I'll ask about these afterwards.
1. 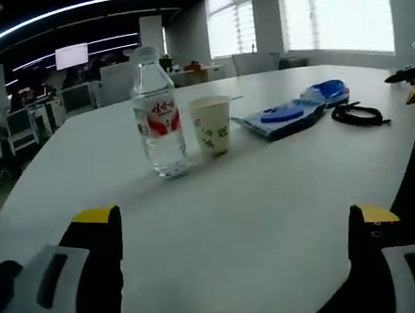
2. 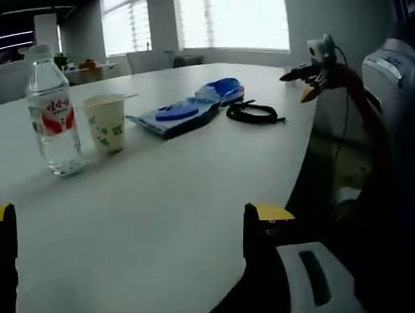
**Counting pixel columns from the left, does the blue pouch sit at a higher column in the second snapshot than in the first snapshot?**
no

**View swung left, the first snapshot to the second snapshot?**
no

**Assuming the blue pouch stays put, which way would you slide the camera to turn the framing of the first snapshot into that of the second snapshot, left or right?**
right

